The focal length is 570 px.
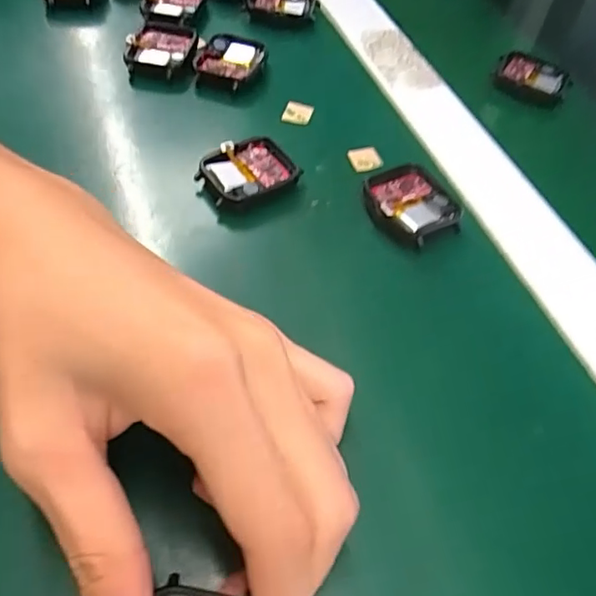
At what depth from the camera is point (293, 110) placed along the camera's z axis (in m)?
0.33

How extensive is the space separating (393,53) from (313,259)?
17.5 centimetres

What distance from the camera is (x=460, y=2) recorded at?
5.411ft

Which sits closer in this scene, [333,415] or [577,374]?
[333,415]

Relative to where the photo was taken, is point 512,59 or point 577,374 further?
point 512,59

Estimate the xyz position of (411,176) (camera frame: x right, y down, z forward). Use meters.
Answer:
(0.058, -0.062, 0.290)

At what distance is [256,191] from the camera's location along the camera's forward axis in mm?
277

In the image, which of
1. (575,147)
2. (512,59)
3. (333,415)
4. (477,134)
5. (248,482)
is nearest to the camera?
(248,482)

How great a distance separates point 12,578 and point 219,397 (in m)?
0.10

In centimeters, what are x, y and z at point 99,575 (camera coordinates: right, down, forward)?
(-5.1, 7.1, 14.7)

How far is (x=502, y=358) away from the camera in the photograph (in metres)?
0.25

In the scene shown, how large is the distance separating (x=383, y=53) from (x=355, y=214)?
0.15 meters

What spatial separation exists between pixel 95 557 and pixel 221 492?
0.04 meters

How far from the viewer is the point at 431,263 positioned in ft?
0.90

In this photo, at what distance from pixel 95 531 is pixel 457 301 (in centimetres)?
18.0

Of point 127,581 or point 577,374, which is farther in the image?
point 577,374

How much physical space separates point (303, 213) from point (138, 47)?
0.514 ft

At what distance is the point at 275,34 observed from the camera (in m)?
0.38

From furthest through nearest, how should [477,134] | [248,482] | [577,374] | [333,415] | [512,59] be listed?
1. [512,59]
2. [477,134]
3. [577,374]
4. [333,415]
5. [248,482]

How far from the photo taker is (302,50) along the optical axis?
37.6 centimetres

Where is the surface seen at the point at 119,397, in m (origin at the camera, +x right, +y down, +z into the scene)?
(-0.048, 0.027, 0.152)

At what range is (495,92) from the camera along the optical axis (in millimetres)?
373

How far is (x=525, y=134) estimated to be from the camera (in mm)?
1180
